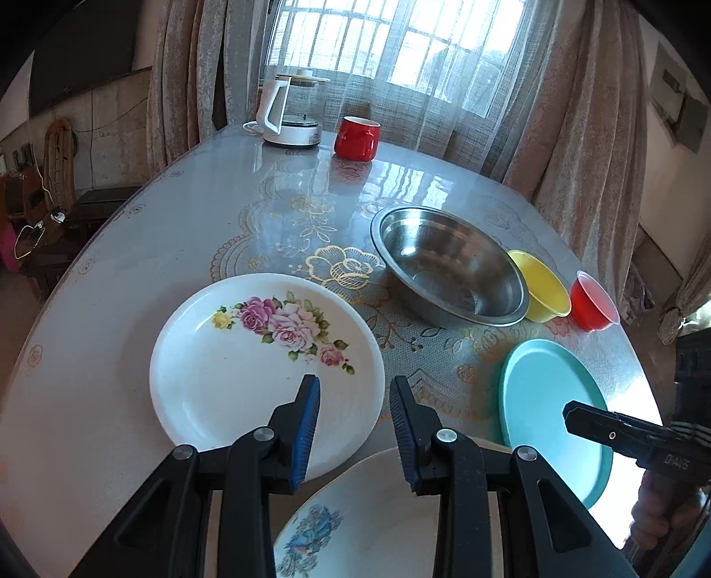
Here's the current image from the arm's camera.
Of the two, the surface at [197, 293] and the surface at [387, 242], which is closest to the camera? The surface at [197, 293]
100 mm: is the surface at [557, 446] farther than that from the camera? Answer yes or no. Yes
Is the surface at [294, 357] more distant from the camera than 400 mm? Answer yes or no. No
